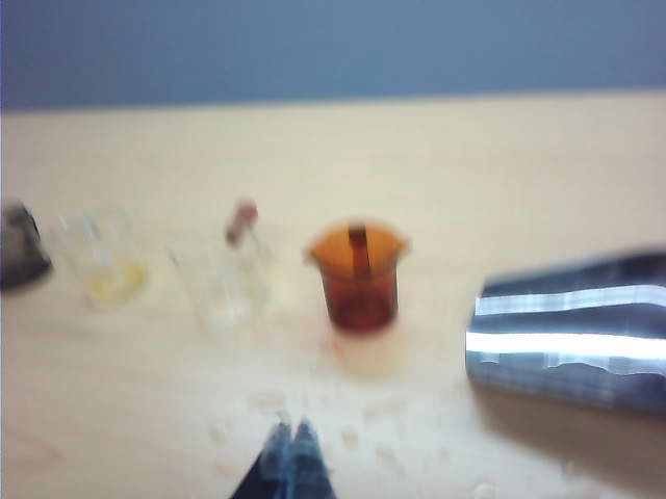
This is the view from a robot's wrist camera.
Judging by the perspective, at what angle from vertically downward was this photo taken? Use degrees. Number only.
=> 54
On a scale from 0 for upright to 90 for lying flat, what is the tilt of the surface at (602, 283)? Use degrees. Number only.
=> 54
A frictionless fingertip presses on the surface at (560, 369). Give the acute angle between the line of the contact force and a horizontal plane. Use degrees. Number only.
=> 79
